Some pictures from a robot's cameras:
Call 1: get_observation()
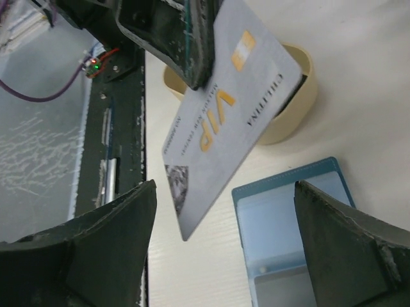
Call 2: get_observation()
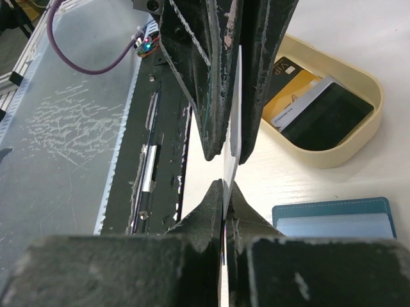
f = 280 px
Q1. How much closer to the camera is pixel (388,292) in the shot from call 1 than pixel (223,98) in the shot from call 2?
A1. 4 centimeters

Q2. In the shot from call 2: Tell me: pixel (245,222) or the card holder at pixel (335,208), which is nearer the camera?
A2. pixel (245,222)

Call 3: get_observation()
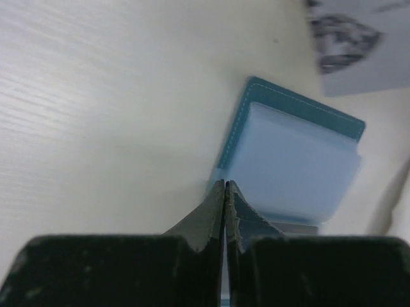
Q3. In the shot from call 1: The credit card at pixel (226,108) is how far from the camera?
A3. around 9 centimeters

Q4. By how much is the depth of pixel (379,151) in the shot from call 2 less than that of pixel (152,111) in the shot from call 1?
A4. 15 centimeters

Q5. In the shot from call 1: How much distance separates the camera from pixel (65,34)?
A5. around 69 centimeters

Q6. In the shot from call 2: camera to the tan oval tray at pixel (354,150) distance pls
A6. around 25 centimeters

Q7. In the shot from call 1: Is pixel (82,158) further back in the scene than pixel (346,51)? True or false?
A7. true

